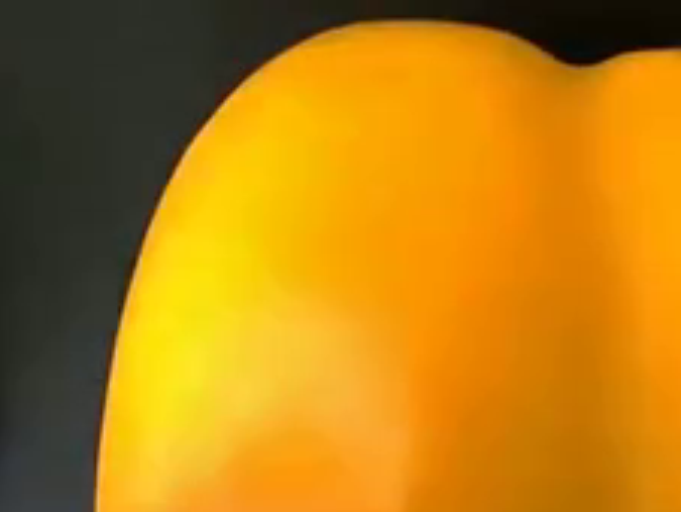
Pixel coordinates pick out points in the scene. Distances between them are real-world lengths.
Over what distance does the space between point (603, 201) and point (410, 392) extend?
0.021 meters

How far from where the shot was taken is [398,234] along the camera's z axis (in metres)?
0.068

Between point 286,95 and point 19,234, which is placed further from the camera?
point 19,234

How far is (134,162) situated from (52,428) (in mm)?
59

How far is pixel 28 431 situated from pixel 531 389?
0.117 metres

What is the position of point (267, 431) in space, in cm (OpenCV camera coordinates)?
(-0.5, 1.2, 6.7)

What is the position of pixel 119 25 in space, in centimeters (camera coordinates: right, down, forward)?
(-2.3, -2.4, 10.9)

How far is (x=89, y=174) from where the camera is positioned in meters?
0.123

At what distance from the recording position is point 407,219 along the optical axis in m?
0.068

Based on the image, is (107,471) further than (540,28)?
No

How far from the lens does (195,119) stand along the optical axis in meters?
0.115

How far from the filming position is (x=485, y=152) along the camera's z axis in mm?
71

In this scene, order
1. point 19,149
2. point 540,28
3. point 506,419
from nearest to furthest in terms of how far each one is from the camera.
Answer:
point 506,419, point 540,28, point 19,149

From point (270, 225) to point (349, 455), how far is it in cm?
1.8

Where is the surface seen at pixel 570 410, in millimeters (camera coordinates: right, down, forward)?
(16, 11, 65)

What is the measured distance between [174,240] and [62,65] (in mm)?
43

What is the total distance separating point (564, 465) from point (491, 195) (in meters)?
0.019

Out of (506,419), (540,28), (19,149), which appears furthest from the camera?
(19,149)

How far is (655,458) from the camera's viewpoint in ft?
0.214

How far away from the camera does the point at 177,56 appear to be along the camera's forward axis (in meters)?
0.110

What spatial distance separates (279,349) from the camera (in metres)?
0.068

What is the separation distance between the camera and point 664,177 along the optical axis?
0.236 feet
